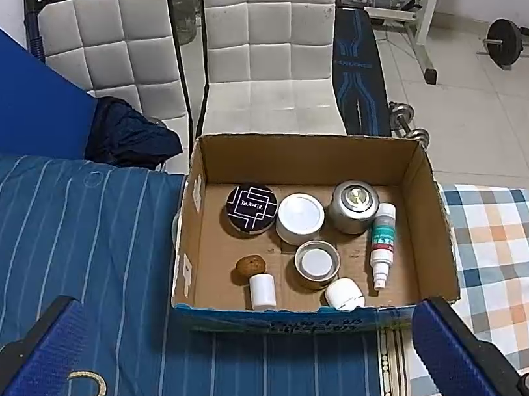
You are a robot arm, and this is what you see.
1. What's the grasp width for the grey round tin @ <354, 201>?
roughly 6.4 cm
2. Camera-to-checked cloth range?
Close to 49.6 cm.
